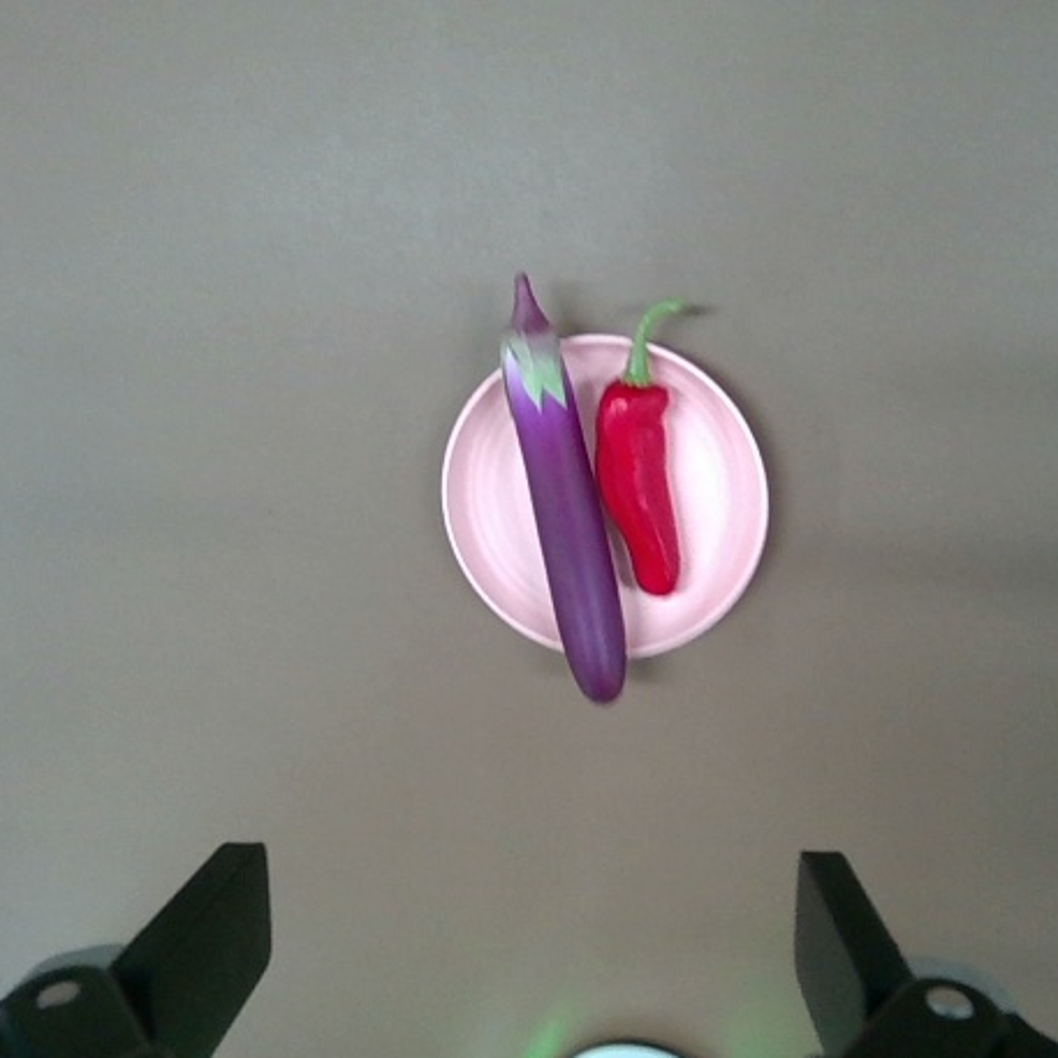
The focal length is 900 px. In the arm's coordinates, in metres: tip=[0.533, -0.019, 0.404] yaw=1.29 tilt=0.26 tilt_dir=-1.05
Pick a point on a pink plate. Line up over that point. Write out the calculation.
Pink plate: at (718, 487)
Where the gripper would land: (693, 487)
Offset right in the image: about 0.016 m
Offset up in the image: about 0.000 m
Image right, in the arm's axes = (cos(yaw), sin(yaw)) = (cos(1.29), sin(1.29)) = (0.277, 0.961)
Image up, in the arm's axes = (-sin(yaw), cos(yaw)) = (-0.961, 0.277)
Move = offset right * image right + offset up * image up = 0.016 * (0.277, 0.961) + 0.000 * (-0.961, 0.277) = (0.004, 0.015) m
New position = tip + move = (0.533, -0.019) + (0.004, 0.015) = (0.537, -0.004) m
Distance to move = sqrt(0.004^2 + 0.015^2) = 0.016 m
Lined up to begin with (within 0.02 m)? 0.016 < 0.02, so yes
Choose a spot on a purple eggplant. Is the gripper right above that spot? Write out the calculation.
Purple eggplant: at (540, 392)
Where the gripper would land: (693, 487)
Offset right in the image: about -0.078 m
Offset up in the image: about 0.063 m
Image right, in the arm's axes = (cos(yaw), sin(yaw)) = (cos(1.29), sin(1.29)) = (0.277, 0.961)
Image up, in the arm's axes = (-sin(yaw), cos(yaw)) = (-0.961, 0.277)
Move = offset right * image right + offset up * image up = -0.078 * (0.277, 0.961) + 0.063 * (-0.961, 0.277) = (-0.082, -0.058) m
New position = tip + move = (0.533, -0.019) + (-0.082, -0.058) = (0.451, -0.077) m
Distance to move = sqrt((-0.082)^2 + (-0.058)^2) = 0.100 m
Lined up (within 0.02 m)? 0.100 >= 0.02, so no
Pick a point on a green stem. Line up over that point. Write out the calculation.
Green stem: at (637, 376)
Where the gripper would land: (693, 487)
Offset right in the image: about -0.029 m
Offset up in the image: about 0.069 m
Image right, in the arm's axes = (cos(yaw), sin(yaw)) = (cos(1.29), sin(1.29)) = (0.277, 0.961)
Image up, in the arm's axes = (-sin(yaw), cos(yaw)) = (-0.961, 0.277)
Move = offset right * image right + offset up * image up = -0.029 * (0.277, 0.961) + 0.069 * (-0.961, 0.277) = (-0.074, -0.009) m
New position = tip + move = (0.533, -0.019) + (-0.074, -0.009) = (0.459, -0.028) m
Distance to move = sqrt((-0.074)^2 + (-0.009)^2) = 0.075 m
Lined up to begin with (within 0.02 m)? 0.075 >= 0.02, so no
